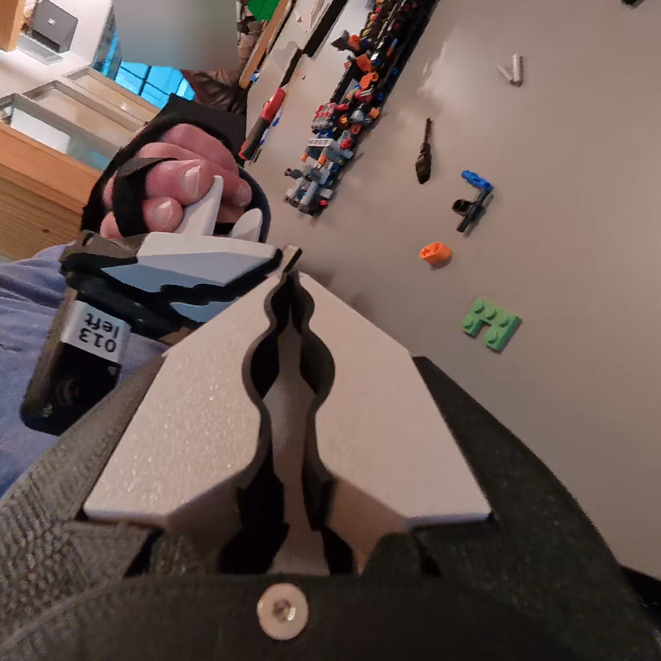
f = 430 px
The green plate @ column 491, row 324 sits 0.194 metres from the camera.
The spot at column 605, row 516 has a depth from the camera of 0.133 metres.
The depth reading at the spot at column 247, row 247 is 0.164 metres.
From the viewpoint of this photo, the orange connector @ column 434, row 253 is 0.231 metres away.
